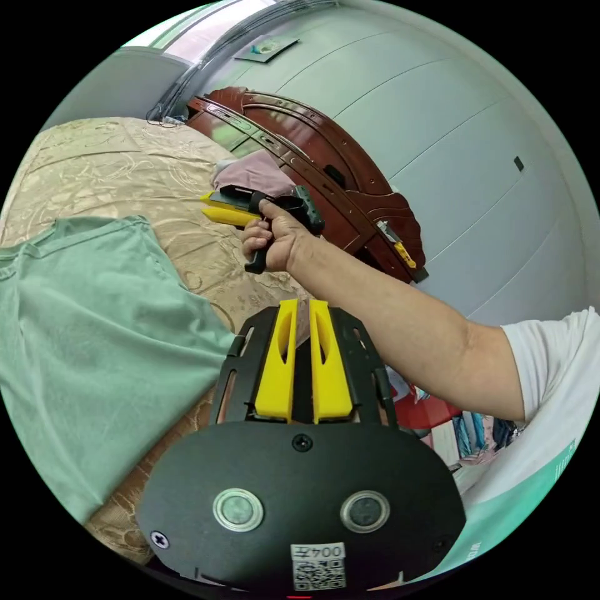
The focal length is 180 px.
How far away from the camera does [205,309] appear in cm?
26.4

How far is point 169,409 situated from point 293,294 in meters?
0.434

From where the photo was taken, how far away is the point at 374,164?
2.893 feet

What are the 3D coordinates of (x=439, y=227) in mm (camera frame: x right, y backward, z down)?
(976, -954, -550)

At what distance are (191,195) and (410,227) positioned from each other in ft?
4.036

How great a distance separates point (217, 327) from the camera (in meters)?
0.267

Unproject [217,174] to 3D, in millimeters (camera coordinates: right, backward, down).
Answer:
(-368, -595, -571)

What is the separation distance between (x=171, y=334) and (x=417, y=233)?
135.7cm

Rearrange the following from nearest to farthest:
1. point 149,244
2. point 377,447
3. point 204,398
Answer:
point 377,447, point 204,398, point 149,244

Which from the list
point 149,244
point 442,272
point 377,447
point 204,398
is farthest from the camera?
point 442,272

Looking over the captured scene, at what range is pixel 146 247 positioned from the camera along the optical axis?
0.246 metres

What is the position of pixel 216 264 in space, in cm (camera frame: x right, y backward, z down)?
(-20.4, -39.0, -9.8)

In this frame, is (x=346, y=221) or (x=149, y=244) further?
(x=346, y=221)

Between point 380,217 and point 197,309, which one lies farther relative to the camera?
point 380,217

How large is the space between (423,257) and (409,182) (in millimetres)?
539

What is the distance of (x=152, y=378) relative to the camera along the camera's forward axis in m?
0.162

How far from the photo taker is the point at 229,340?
0.878ft

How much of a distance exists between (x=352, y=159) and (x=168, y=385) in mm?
1375

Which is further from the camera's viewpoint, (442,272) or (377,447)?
(442,272)

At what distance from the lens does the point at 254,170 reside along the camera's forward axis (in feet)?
1.853

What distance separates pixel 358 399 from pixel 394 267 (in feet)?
3.635

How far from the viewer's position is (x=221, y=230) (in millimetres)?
488

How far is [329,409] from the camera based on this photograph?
2.43 inches
